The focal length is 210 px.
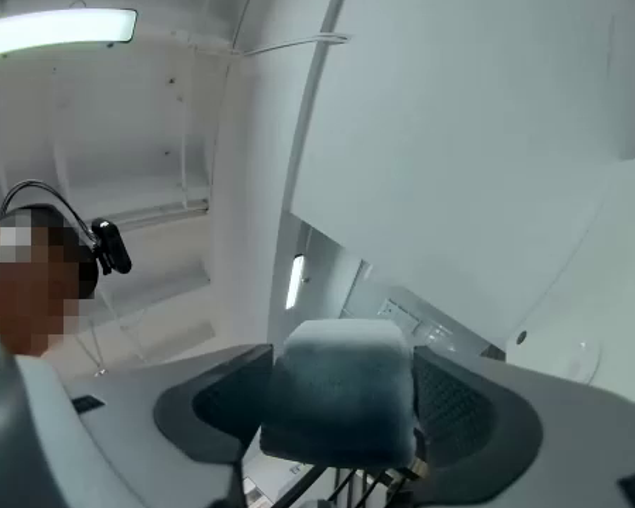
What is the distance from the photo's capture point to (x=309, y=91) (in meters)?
1.032

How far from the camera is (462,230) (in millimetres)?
758

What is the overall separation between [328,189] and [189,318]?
3602 millimetres

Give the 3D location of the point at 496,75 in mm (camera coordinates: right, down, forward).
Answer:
(640, -663, 470)

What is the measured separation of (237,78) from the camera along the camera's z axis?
140.2cm

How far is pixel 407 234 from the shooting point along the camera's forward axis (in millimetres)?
939

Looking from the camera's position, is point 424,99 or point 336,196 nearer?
point 424,99

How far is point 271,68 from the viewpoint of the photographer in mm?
1139

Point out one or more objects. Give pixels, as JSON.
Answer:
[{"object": "soft grey block", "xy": [343, 395]}]

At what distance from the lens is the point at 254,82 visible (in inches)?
50.81

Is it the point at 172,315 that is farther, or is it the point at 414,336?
the point at 414,336

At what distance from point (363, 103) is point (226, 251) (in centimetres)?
203.7

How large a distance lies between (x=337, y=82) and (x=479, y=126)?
29.23 inches

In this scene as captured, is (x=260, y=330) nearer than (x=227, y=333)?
Yes

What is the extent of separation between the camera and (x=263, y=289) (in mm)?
1988

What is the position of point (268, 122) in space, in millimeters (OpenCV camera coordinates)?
(-348, -887, 1296)

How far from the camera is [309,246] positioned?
367.0 cm

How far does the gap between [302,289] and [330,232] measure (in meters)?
3.357
